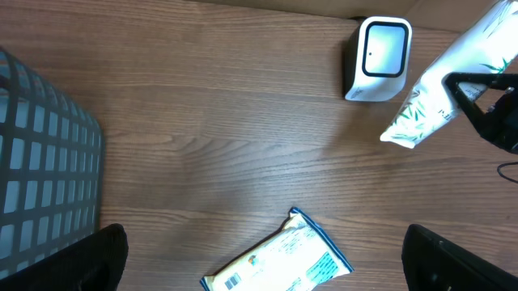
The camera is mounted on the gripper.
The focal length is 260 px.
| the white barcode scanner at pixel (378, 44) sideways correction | Right 0.187 metres. |
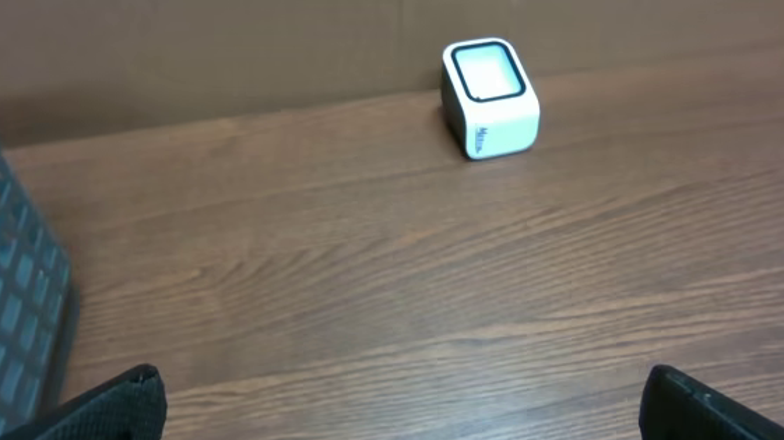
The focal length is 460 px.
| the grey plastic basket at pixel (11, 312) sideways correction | Left 0.252 metres. |
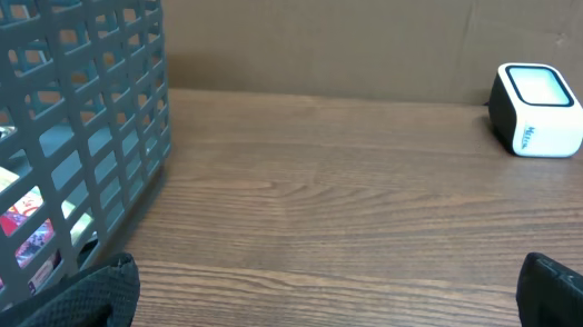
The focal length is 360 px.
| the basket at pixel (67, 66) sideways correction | Left 0.136 metres. |
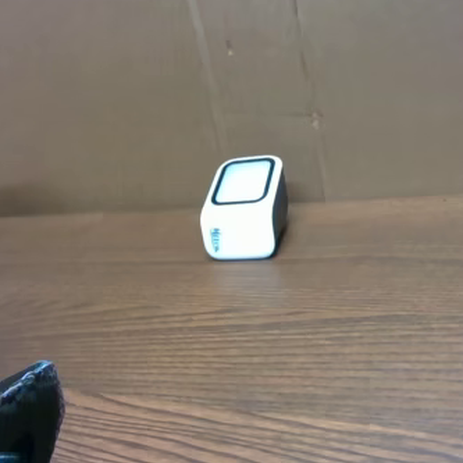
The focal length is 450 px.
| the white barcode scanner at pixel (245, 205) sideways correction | Left 0.039 metres. |
